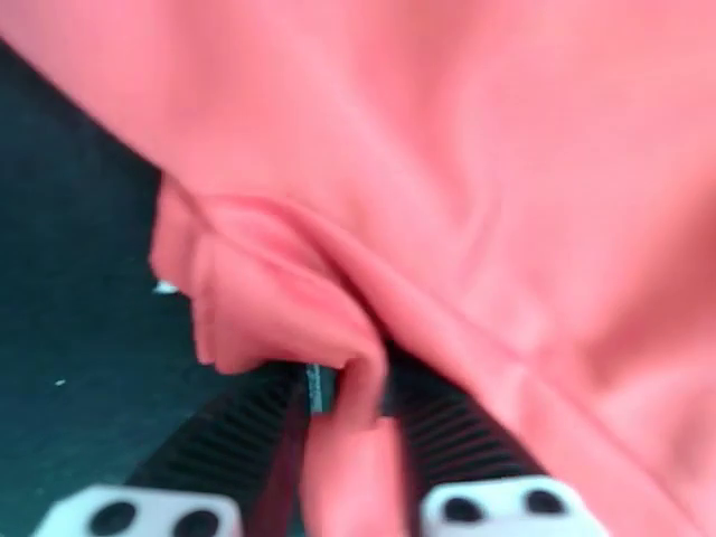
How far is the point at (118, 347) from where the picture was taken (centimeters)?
12.4
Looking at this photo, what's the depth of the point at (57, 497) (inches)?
5.8
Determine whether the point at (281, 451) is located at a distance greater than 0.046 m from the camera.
Yes.
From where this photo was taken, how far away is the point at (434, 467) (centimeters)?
8.4
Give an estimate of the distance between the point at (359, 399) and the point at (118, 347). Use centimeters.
6.0
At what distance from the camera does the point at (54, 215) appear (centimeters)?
10.9
